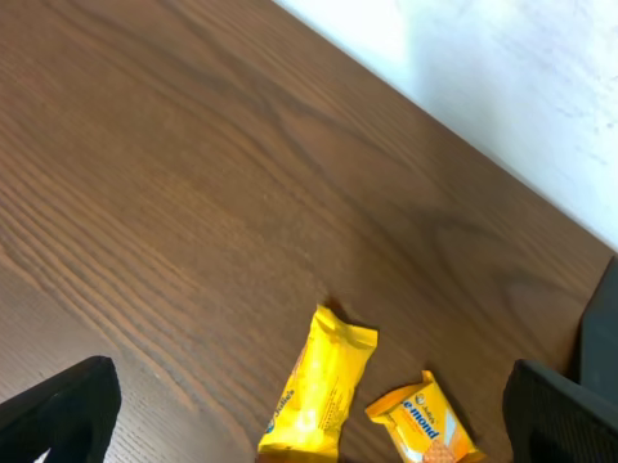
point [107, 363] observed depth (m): 0.092
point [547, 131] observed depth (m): 0.377
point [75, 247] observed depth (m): 0.345
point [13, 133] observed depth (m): 0.362
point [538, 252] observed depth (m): 0.408
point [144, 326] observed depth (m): 0.337
